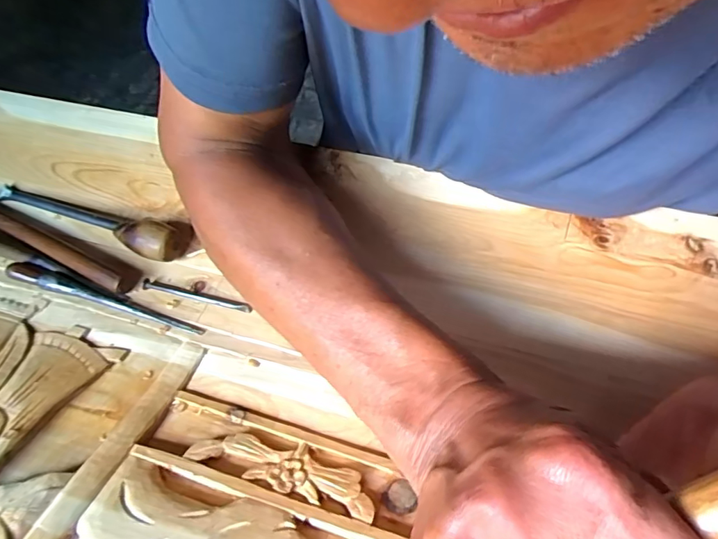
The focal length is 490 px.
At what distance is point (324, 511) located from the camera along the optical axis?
0.828ft

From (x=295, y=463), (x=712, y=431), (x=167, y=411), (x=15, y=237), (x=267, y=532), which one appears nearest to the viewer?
(x=712, y=431)

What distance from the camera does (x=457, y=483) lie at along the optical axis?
16.2 cm

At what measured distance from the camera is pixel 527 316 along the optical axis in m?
0.320

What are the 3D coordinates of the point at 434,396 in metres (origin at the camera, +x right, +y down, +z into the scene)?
(0.034, 0.057, 0.220)

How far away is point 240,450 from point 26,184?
31.9 centimetres

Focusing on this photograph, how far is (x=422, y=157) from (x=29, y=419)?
29.1cm

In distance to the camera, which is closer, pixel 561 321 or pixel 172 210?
pixel 561 321

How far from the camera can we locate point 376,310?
0.247m

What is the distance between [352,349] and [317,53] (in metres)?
0.165

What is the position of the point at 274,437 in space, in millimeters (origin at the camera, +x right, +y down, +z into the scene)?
(-48, 96, 286)

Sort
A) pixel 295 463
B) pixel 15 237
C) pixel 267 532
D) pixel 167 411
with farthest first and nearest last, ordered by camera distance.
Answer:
pixel 15 237 → pixel 167 411 → pixel 295 463 → pixel 267 532

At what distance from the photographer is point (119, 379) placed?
31.9cm

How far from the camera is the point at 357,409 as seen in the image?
240 mm

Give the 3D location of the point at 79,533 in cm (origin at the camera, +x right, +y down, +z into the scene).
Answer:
(-13.5, 12.8, 24.6)

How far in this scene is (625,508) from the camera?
13.3cm

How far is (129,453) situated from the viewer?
0.905 ft

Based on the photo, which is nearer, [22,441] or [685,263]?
[22,441]

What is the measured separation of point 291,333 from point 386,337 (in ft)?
0.184

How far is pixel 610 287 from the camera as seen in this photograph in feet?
1.049

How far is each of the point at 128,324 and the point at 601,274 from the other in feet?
1.058

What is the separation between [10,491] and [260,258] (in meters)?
0.172

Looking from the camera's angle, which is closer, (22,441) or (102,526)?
(102,526)
